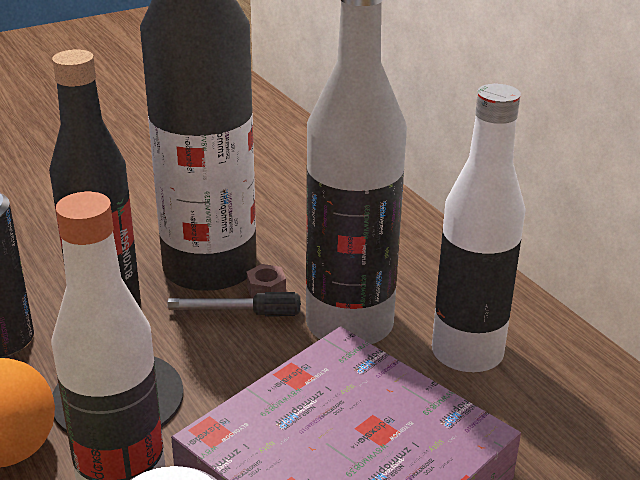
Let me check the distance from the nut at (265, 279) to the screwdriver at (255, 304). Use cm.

5.3

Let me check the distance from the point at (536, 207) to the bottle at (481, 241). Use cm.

41.9

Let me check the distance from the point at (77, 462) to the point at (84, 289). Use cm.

13.5

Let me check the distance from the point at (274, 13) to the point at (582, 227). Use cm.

70.4

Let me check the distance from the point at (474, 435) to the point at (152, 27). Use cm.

39.2

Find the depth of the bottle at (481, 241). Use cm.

70.9

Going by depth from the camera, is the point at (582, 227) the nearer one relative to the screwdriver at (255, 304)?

no

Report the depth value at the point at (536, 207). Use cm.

110.5

